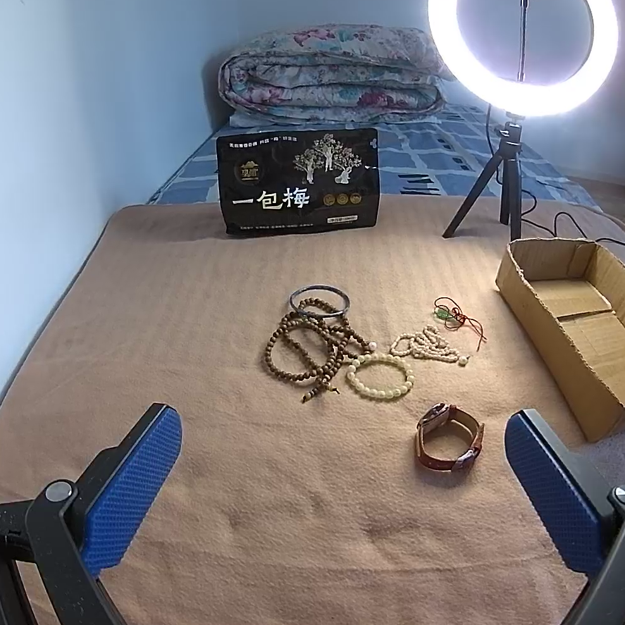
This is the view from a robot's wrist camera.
Operator: Determine the length of the black snack bag. Roughly is fine. Answer in a sentence.
Robot: I'd say 24 cm.
Operator: What is the depth value of the box seen at <620, 360>? Roughly is fine. Tell me briefly.
Robot: Somewhere near 36 cm.
Operator: Give the 3D distance separating the black tripod seen at <508, 152> and the tan blanket seen at <297, 525>. Roughly is fine. Answer in a sentence.
Robot: The distance is about 51 cm.
Operator: How far from the camera would you say the black tripod seen at <508, 152> is? Roughly is fine. Answer in a sentence.
Robot: Its depth is about 48 cm.
Operator: i need the depth for the black snack bag
Roughly is fine. Tell me briefly.
Robot: Estimated at 54 cm.
Operator: The brown-strapped watch vs the tan blanket, which is nearer the lens? Answer in a sentence.
Robot: The tan blanket is closest.
